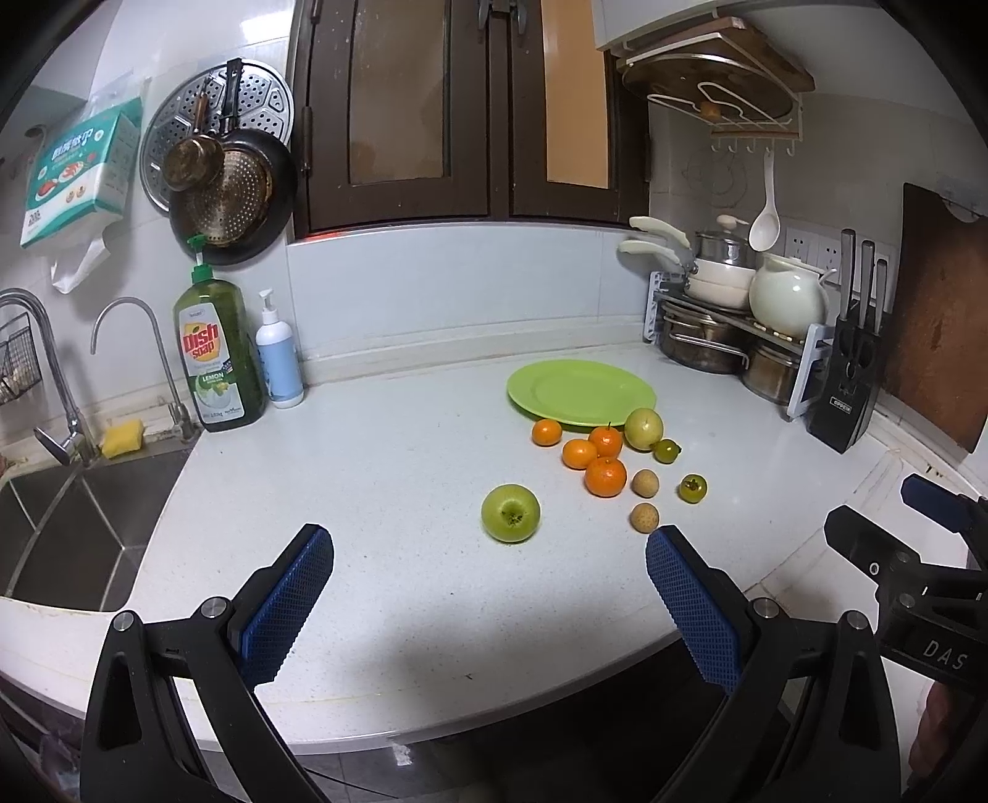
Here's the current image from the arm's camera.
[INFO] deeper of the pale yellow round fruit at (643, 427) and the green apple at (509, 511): The pale yellow round fruit
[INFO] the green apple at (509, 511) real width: 2 inches
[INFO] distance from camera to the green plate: 22 inches
